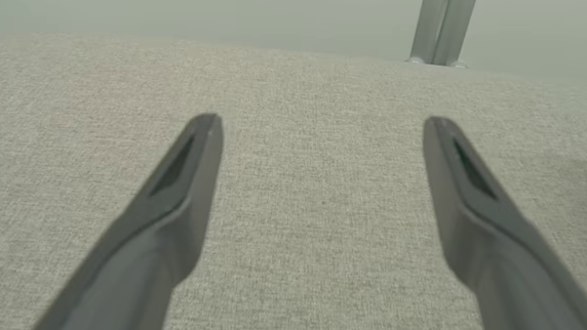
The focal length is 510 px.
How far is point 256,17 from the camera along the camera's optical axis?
0.74 m

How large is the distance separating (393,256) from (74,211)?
16.6 cm

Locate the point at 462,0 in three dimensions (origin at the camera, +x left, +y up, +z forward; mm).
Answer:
(-247, 240, 701)

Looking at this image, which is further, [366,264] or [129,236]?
[366,264]

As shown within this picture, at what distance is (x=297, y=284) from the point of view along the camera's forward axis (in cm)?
24.1

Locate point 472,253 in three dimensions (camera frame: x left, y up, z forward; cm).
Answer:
(-2.9, -1.4, 8.2)

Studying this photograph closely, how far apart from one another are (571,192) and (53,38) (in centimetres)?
42.9

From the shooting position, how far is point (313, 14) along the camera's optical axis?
727mm

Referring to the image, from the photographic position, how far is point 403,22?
2.390ft

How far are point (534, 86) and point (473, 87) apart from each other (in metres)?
0.06

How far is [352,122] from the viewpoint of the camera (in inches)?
13.72

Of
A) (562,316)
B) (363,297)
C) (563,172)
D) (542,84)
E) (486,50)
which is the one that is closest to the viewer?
(562,316)

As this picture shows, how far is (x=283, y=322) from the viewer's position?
22.7cm

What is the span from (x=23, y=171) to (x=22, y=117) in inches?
2.35

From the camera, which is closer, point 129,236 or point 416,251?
point 129,236

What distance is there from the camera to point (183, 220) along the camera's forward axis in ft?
0.27

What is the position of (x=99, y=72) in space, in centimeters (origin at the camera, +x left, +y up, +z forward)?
(15.1, 7.3, 38.6)

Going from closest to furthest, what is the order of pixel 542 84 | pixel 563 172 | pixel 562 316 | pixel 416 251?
pixel 562 316, pixel 416 251, pixel 563 172, pixel 542 84

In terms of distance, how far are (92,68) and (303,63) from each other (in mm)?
172

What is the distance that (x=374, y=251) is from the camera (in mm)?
258

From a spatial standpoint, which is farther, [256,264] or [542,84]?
[542,84]

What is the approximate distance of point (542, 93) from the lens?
16.72 inches

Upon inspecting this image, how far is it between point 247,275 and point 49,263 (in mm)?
93
